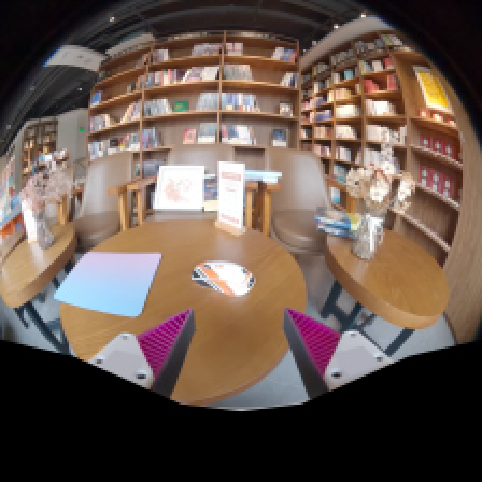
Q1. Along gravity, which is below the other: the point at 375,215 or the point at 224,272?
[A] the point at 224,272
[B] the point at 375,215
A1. A

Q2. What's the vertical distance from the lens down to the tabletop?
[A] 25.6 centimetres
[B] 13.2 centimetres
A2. A

